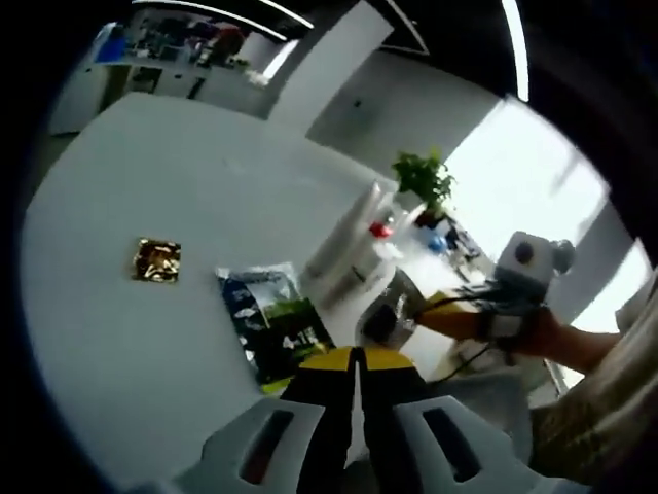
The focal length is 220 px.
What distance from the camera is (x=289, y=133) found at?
0.934 meters

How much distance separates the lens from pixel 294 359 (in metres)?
0.220

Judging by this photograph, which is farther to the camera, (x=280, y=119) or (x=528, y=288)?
(x=280, y=119)

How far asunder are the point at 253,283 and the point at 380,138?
113.54 inches

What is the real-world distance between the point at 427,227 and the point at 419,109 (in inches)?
88.55

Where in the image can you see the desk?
(123, 196)

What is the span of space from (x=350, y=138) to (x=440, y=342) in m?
3.031

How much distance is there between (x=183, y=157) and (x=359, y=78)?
3.390 meters

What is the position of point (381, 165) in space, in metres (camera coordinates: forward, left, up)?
(2.684, -0.422, 1.160)

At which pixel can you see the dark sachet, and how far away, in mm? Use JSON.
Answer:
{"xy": [272, 321], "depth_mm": 237}

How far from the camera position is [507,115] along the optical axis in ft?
5.614

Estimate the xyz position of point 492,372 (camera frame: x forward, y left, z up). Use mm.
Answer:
(270, -242, -200)

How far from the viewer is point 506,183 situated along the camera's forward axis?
189.7cm

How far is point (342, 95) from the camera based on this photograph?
8.975ft

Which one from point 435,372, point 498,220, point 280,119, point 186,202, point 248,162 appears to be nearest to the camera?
point 186,202

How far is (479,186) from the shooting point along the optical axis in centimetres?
207.9

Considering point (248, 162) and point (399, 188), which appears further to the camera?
point (399, 188)

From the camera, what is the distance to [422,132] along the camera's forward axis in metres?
2.329

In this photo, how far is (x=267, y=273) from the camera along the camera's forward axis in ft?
0.939
